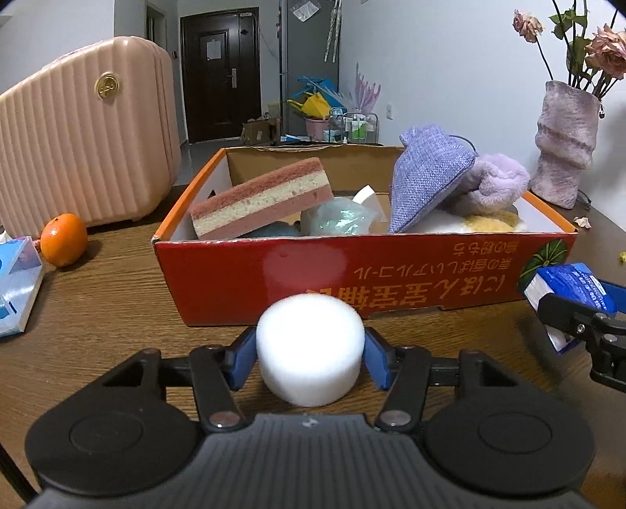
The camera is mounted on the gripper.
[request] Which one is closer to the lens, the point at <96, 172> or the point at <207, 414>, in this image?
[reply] point at <207, 414>
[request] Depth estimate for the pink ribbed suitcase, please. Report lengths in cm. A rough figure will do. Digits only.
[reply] 23
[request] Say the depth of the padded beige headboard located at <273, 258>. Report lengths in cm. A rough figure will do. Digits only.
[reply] padded beige headboard not visible
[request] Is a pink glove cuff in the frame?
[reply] no
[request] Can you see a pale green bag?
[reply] yes
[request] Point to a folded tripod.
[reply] folded tripod not found
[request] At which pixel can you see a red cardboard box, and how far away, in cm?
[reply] <352, 274>, 17 centimetres
